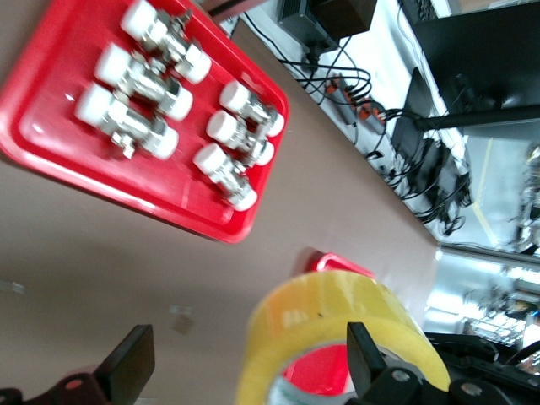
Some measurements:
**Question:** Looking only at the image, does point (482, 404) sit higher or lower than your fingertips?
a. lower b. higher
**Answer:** a. lower

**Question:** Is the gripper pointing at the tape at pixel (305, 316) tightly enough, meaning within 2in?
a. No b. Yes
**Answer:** b. Yes

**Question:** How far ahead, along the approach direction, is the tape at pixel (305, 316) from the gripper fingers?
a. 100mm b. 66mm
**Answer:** b. 66mm

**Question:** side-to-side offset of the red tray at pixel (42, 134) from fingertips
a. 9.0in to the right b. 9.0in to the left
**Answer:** b. 9.0in to the left

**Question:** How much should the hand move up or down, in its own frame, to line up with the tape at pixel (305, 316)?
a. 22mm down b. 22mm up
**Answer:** a. 22mm down

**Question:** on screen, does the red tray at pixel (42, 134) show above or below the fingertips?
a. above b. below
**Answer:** a. above

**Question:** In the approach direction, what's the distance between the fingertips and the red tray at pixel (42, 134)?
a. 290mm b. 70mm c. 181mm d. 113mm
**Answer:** c. 181mm

